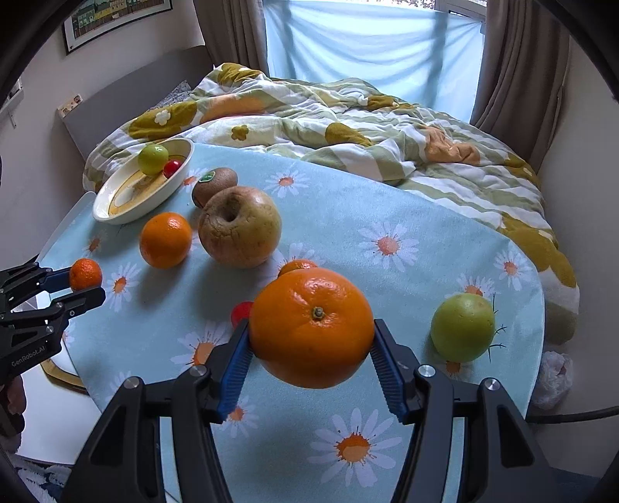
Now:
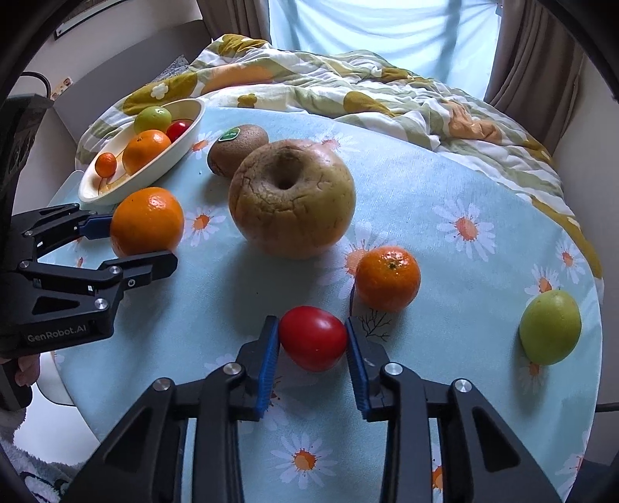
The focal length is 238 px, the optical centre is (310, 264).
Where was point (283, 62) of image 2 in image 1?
[274, 94]
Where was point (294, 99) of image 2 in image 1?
[281, 131]
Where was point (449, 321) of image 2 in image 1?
hidden
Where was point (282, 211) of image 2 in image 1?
[225, 236]
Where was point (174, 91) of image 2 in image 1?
[175, 118]
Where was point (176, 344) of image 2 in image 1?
[161, 325]
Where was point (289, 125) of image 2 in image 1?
[258, 165]
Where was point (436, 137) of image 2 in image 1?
[411, 163]
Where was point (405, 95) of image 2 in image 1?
[387, 123]
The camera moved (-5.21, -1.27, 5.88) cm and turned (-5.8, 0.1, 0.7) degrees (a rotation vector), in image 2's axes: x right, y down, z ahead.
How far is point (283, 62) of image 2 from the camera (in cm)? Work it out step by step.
In image 1: (274, 94)
Lens distortion: too large to triangulate
Depth by eye ≈ 62.1 cm
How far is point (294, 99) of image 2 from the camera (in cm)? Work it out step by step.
In image 1: (281, 131)
Lens distortion: too large to triangulate
Depth by eye ≈ 57.3 cm
